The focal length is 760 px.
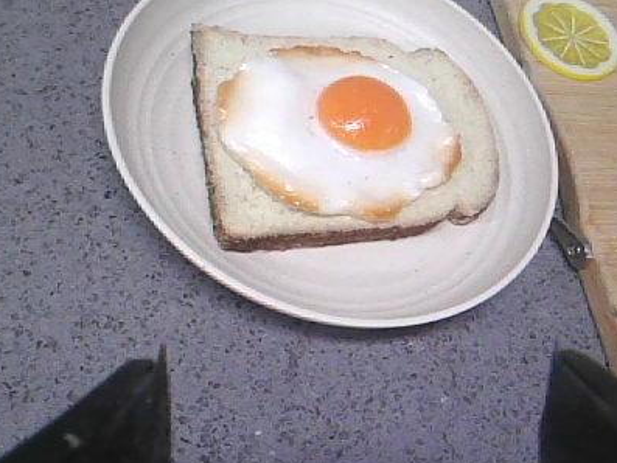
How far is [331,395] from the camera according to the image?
0.935 feet

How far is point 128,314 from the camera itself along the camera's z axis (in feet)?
0.93

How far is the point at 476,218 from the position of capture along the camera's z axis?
0.34 metres

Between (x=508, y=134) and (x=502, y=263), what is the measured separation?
74 millimetres

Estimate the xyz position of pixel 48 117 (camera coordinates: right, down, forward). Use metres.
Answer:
(-0.106, -0.047, 0.319)

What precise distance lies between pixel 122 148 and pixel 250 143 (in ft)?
0.16

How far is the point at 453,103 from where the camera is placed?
348mm

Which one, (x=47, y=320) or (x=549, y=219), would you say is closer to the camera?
(x=47, y=320)

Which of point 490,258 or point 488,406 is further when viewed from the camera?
point 490,258

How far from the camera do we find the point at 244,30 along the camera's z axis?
357 millimetres

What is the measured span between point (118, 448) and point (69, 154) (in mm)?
240

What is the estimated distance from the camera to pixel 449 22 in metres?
0.37

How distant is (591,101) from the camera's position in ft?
1.26

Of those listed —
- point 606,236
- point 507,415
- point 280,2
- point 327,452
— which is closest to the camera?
point 327,452

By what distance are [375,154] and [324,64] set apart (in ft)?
0.16

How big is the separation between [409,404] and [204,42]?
17.6 cm

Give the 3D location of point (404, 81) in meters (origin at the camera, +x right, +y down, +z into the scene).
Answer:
(0.043, -0.068, 0.341)

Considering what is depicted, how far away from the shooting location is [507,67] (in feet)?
1.19

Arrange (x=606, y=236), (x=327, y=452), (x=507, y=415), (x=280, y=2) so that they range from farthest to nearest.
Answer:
1. (x=280, y=2)
2. (x=606, y=236)
3. (x=507, y=415)
4. (x=327, y=452)

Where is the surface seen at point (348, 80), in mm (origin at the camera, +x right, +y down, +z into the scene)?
(18, -66, 331)

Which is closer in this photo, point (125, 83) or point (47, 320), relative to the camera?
point (47, 320)

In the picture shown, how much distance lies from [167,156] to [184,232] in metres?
0.04

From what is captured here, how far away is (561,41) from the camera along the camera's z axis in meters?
0.40
